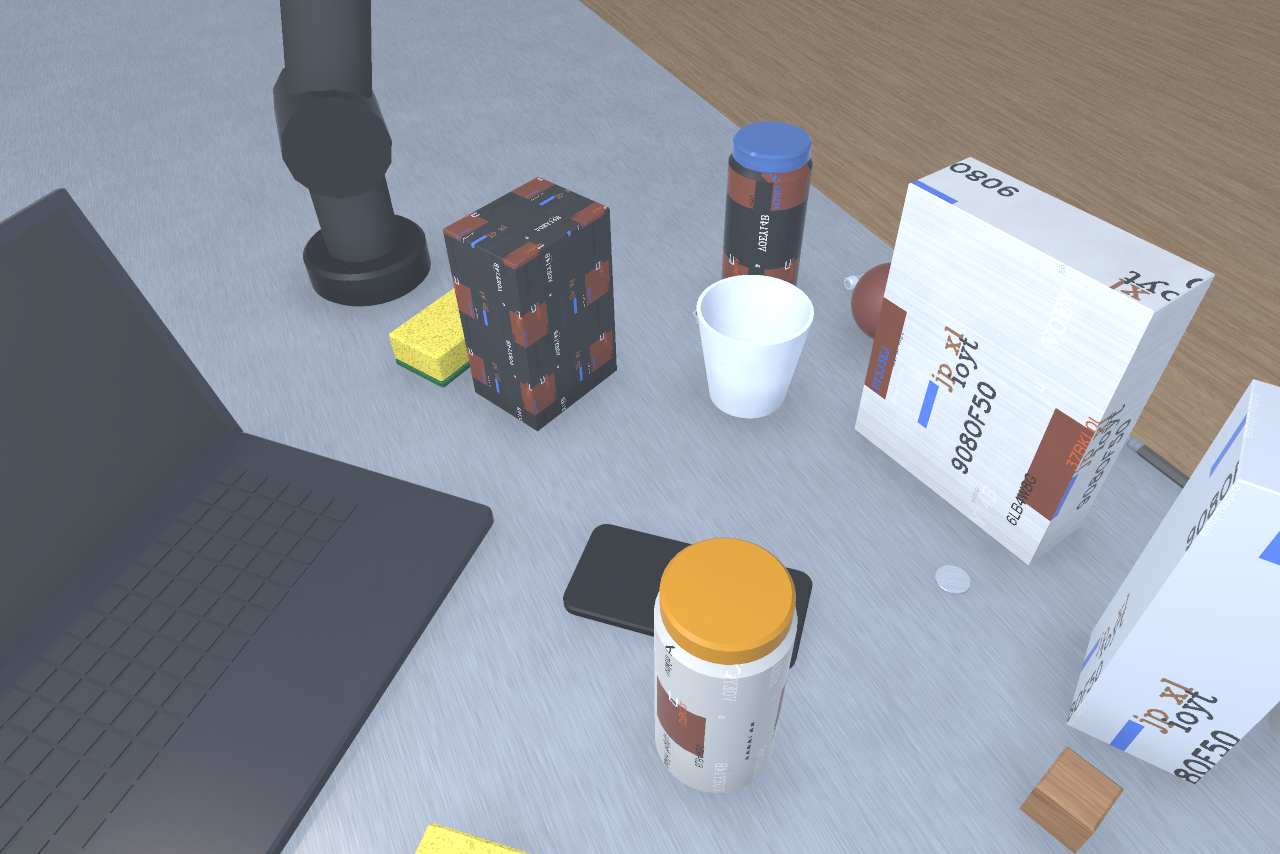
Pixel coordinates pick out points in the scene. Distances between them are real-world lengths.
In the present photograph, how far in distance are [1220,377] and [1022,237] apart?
4.824 ft

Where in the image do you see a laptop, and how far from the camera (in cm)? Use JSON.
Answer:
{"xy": [179, 578], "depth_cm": 56.4}

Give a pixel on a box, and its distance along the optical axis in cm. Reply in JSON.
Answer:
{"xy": [1197, 611], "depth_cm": 39.9}

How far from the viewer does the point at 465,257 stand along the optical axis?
59.8cm

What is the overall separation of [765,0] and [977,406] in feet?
9.806

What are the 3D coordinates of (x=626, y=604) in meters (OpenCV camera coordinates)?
(-0.009, 0.112, 0.549)

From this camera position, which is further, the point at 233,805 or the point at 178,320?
the point at 178,320

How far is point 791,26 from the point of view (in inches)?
115.65

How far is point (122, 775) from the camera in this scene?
47.1cm

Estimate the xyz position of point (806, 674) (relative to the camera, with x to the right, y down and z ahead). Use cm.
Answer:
(10.0, 14.8, 52.1)

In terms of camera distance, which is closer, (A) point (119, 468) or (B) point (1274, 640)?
(B) point (1274, 640)

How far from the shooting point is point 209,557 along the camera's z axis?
0.574 m

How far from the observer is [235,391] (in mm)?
710

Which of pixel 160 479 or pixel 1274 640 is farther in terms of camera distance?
pixel 160 479

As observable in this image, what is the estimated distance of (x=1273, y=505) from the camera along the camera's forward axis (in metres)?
0.348

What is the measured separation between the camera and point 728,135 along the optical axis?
3.337ft

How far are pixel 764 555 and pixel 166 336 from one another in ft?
1.484

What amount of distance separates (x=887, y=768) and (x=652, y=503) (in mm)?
231

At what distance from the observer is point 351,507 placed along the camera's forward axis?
60.3cm
